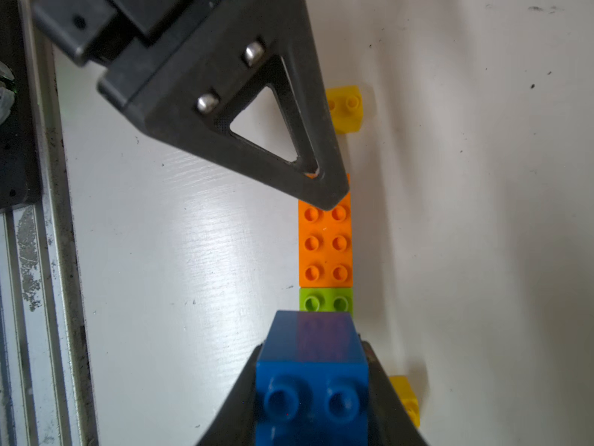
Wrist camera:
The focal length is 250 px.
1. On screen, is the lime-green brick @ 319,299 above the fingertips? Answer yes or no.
Yes
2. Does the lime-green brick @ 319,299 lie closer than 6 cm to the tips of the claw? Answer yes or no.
Yes
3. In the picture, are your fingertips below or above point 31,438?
Above
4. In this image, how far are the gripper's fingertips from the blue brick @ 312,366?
About 2.5 cm
